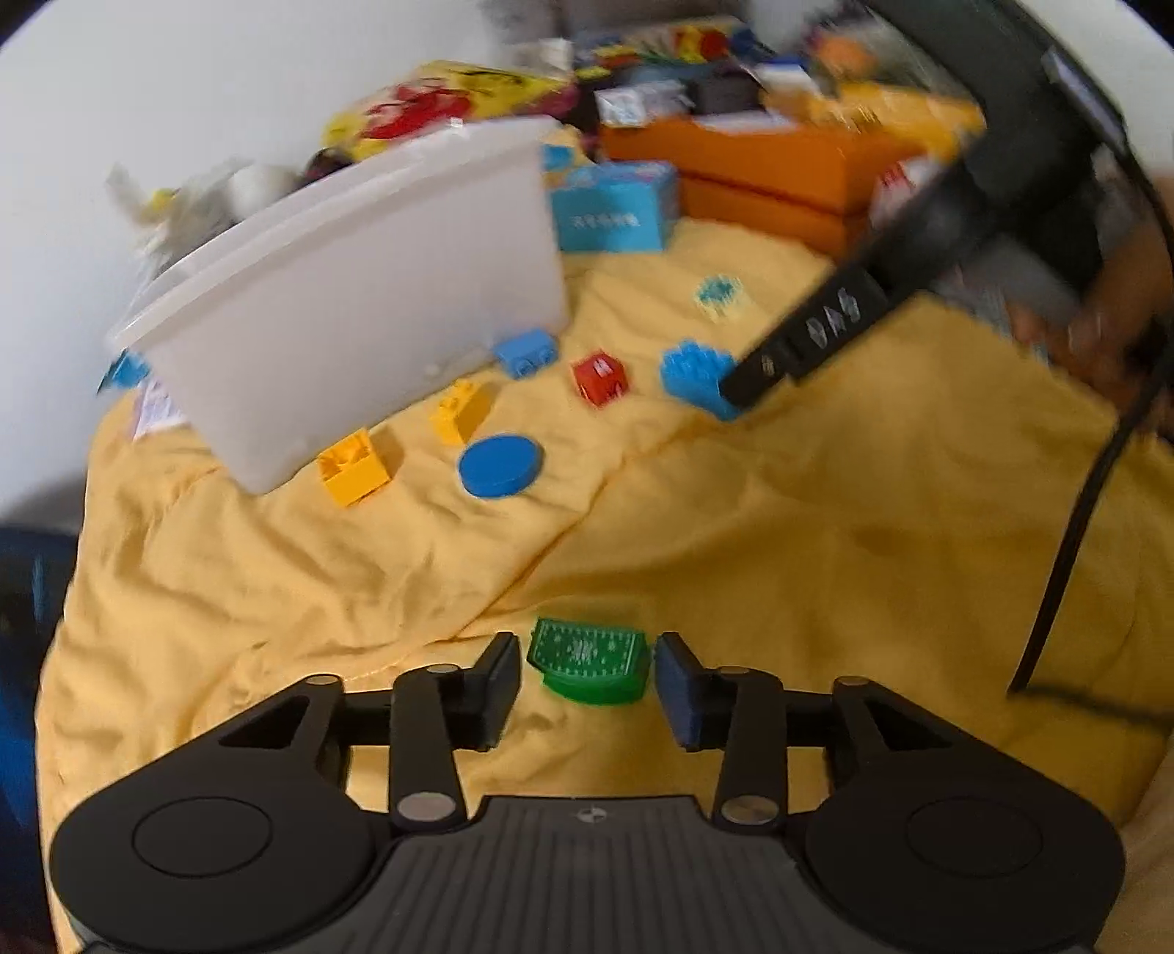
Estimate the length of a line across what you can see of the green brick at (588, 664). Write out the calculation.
True size ≈ 2.6 cm
Edge pixels: (584, 704), (593, 623)
Apparent size = √((593 - 584)² + (704 - 623)²) = 81 px
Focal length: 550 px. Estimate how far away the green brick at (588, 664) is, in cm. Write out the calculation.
Depth = focal length · true size / apparent size = 550 · 2.6 / 81 = 17.7 cm
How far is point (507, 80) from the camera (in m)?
0.475
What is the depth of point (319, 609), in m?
0.221
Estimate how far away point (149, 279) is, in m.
0.449
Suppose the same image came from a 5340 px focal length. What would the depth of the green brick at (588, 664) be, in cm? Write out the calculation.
Depth = focal length · true size / apparent size = 5340 · 2.6 / 81 = 171.4 cm
